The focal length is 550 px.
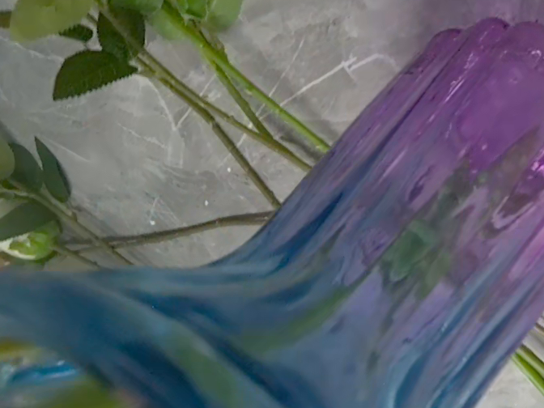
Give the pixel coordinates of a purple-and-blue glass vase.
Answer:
(478, 172)

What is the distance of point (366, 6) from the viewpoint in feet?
0.875

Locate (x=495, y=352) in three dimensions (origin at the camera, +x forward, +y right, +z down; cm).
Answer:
(12.7, 5.5, 3.4)

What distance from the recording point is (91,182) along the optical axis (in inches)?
19.37

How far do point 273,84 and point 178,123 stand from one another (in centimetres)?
9.4

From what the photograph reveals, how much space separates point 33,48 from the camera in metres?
0.468

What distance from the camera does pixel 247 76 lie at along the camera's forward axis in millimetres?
338

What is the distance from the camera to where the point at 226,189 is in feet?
1.284

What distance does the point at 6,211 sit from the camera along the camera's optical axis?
53.6cm

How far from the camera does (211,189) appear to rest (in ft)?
1.315

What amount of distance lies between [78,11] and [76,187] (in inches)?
8.43

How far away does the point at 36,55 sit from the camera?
469 millimetres

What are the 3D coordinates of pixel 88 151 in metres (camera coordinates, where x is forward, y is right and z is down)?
(0.478, -0.136, -0.040)
